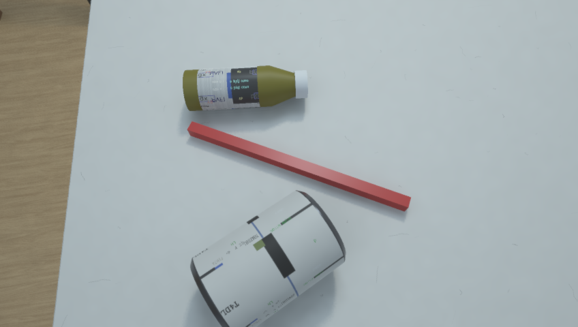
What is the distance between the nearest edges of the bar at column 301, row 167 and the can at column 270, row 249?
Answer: 1.4 inches
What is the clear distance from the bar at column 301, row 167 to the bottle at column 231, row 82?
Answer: 0.5 inches
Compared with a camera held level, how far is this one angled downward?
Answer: 65 degrees
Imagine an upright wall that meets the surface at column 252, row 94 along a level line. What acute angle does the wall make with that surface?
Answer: 33 degrees
